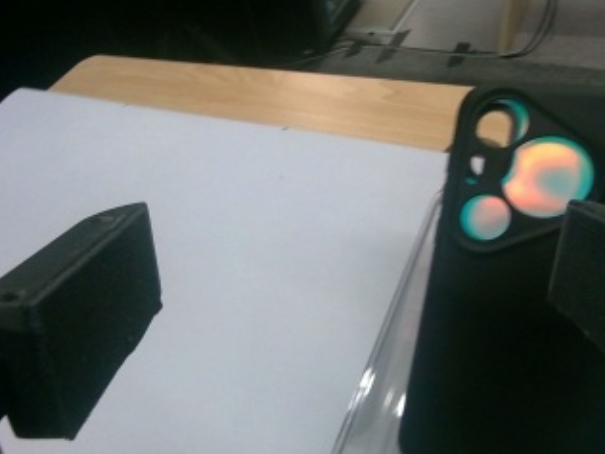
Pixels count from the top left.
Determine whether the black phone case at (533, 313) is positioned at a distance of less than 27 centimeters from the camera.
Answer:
Yes
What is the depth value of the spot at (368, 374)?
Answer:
21.6 centimeters
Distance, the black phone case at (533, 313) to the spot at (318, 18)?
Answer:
152.0 centimeters
